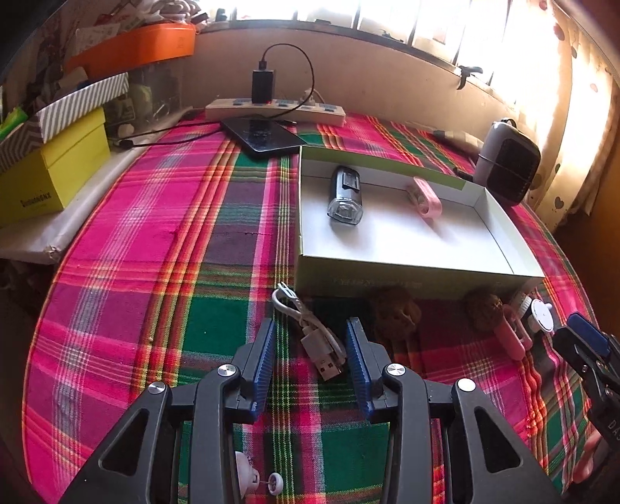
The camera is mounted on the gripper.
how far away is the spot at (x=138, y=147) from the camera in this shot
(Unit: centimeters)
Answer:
26.7 cm, roughly.
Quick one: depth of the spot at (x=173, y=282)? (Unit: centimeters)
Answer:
The spot at (x=173, y=282) sits about 14.1 cm away.
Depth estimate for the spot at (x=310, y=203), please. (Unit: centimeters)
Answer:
Maybe 20.8 cm.
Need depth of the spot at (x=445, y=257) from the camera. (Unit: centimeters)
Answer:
19.2 cm.
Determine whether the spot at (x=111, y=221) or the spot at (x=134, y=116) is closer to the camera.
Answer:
That's the spot at (x=111, y=221).
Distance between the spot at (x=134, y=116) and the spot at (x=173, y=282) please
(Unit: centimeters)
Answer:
I get 40.7 cm.
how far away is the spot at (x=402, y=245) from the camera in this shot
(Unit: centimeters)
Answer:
19.1 cm or so.
